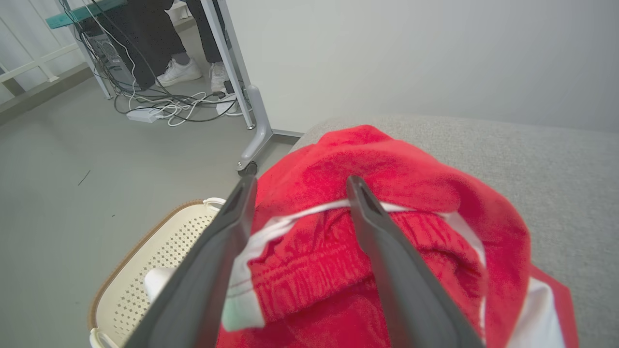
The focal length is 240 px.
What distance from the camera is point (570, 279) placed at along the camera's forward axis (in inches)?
5.87

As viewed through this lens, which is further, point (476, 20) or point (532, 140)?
point (476, 20)

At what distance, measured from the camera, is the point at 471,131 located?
0.281 metres

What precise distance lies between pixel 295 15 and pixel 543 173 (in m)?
0.557

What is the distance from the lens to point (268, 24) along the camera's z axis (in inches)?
23.52

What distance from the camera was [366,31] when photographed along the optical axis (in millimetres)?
509

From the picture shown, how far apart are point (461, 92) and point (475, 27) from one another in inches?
5.13

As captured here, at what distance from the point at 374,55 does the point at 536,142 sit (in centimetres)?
38.2

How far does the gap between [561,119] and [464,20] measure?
0.288 metres

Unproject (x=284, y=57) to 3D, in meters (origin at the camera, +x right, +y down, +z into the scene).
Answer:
(-0.066, -0.302, 0.648)

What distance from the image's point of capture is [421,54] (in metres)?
0.496

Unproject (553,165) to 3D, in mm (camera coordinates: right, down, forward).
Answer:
(239, -1, 221)

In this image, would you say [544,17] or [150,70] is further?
[150,70]

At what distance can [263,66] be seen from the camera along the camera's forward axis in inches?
27.84

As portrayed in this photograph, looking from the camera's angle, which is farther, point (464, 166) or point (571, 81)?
point (571, 81)

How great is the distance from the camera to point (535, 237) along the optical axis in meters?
0.175

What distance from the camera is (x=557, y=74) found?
0.413 meters
